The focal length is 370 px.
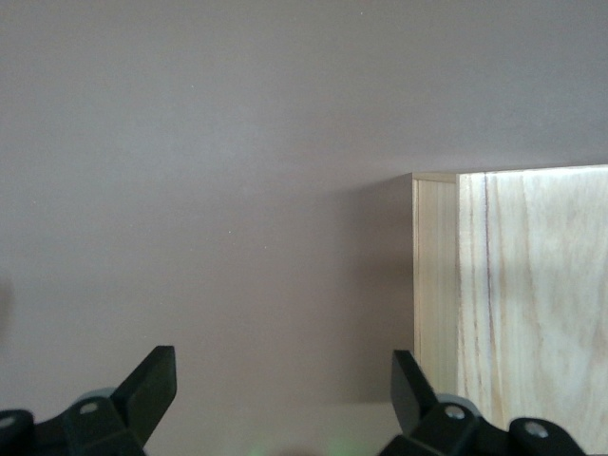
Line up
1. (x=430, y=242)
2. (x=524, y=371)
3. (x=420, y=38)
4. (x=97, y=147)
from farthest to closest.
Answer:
(x=97, y=147) > (x=420, y=38) > (x=430, y=242) > (x=524, y=371)

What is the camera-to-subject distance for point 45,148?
613 millimetres

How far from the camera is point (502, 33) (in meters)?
0.564

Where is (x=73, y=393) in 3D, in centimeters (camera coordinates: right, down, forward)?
(-43.4, 30.1, 67.8)

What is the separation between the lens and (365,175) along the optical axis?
603 mm

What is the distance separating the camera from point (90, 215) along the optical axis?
628mm

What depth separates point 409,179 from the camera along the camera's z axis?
60.1 cm

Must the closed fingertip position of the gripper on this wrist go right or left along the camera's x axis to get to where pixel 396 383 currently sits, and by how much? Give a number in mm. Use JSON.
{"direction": "right", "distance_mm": 47}

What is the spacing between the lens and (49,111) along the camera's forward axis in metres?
0.604

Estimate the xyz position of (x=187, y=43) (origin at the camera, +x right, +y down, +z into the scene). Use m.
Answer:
(-0.189, -0.300, 0.580)

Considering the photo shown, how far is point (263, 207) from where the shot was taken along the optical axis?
61.6 centimetres

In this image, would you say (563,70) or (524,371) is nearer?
(524,371)

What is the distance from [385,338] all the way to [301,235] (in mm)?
234

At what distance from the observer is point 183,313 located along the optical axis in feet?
2.128

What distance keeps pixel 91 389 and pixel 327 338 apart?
1.469 ft

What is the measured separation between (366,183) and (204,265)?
1.007 ft

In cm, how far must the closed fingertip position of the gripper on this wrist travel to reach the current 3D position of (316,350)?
50.8

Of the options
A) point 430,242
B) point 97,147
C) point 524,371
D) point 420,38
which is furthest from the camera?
point 97,147

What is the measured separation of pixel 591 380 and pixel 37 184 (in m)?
0.853

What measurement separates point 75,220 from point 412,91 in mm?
604

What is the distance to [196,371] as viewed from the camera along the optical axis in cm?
66.4

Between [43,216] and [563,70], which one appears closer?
[563,70]

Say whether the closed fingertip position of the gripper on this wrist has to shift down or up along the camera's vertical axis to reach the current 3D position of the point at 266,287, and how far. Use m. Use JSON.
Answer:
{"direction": "down", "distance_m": 0.033}

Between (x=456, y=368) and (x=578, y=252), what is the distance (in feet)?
0.612

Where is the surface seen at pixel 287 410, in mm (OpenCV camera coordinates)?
(-36, 327, 669)

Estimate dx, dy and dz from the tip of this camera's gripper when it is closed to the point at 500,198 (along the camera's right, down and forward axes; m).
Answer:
(0.218, -0.099, 0.230)
